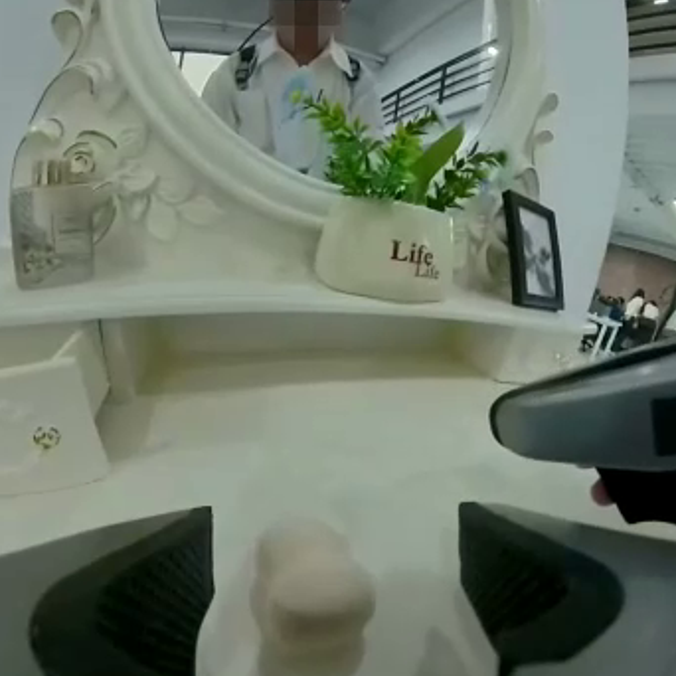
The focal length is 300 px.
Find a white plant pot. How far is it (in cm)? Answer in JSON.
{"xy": [376, 248], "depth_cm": 21.9}
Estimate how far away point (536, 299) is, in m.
0.35
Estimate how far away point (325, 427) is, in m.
0.23
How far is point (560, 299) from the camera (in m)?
0.38
